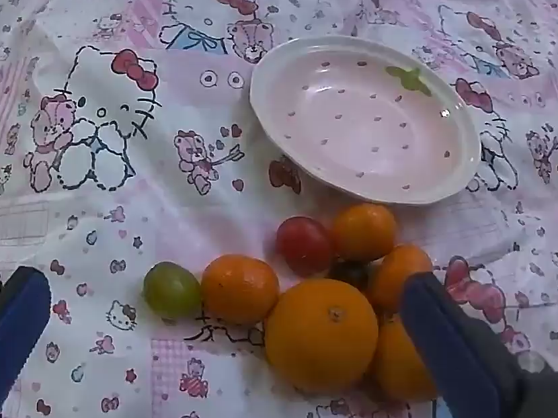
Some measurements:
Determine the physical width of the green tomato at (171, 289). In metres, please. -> 0.035 meters.
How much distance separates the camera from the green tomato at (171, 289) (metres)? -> 0.212 meters.
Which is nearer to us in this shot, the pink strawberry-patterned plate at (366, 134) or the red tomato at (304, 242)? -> The red tomato.
